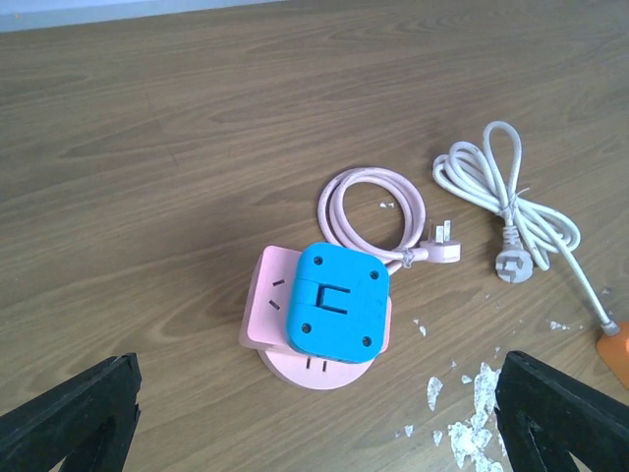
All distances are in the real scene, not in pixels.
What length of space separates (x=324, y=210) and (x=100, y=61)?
0.24 meters

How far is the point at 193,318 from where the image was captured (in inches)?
11.74

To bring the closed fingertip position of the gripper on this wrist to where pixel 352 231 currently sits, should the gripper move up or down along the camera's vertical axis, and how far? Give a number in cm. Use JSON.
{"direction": "up", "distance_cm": 4.2}

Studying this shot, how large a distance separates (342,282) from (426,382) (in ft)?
0.55

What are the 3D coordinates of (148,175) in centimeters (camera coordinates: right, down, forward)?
(-13.8, -5.4, 32.4)

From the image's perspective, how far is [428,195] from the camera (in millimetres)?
401

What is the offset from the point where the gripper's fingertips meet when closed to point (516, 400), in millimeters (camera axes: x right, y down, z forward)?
(45, 2, -9)

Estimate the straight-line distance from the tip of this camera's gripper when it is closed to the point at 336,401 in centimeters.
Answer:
23.5

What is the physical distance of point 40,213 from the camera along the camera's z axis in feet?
0.95

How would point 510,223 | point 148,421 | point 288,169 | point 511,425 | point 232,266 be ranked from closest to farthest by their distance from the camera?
1. point 511,425
2. point 148,421
3. point 232,266
4. point 288,169
5. point 510,223

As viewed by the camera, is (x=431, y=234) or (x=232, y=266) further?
(x=431, y=234)

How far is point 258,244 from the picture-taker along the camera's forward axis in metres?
0.33

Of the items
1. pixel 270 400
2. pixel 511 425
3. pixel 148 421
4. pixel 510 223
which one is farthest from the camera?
pixel 510 223

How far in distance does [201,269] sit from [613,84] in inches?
25.36

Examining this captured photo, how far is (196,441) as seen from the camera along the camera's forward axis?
0.27m

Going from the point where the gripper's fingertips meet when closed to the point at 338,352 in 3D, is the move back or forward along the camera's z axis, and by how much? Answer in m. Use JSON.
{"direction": "forward", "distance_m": 0.116}

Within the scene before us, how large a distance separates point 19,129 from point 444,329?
40.0cm

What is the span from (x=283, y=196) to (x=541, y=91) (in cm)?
40.0

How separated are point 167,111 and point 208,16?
12.6cm

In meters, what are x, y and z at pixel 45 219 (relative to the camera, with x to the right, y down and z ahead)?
(-0.203, -0.015, 0.290)

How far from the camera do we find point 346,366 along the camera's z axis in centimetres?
29.0

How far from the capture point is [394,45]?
1.502 ft

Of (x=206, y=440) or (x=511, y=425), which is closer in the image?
(x=511, y=425)

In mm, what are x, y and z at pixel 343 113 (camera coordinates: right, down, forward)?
(32, -132, 403)

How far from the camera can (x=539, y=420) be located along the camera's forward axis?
0.256 ft

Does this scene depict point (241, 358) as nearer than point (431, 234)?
Yes

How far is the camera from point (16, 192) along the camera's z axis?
290mm
